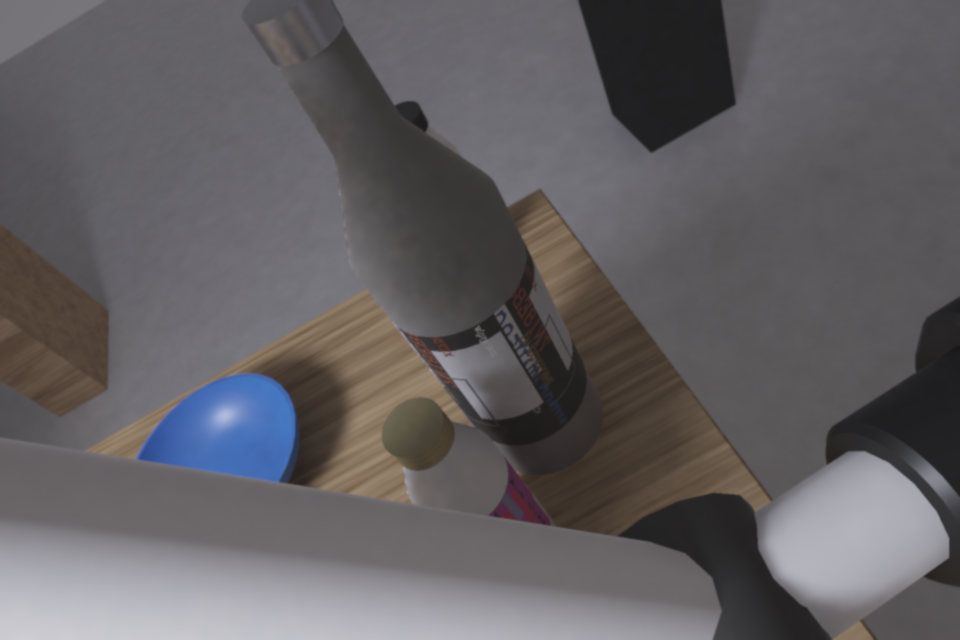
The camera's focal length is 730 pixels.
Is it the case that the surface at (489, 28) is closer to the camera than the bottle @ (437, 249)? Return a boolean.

false

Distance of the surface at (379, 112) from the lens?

278 millimeters

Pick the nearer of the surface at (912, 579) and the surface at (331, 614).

the surface at (331, 614)

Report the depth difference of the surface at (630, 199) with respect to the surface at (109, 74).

-1725 millimeters

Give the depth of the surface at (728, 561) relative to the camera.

215 millimeters

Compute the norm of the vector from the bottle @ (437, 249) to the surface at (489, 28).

2257 millimeters

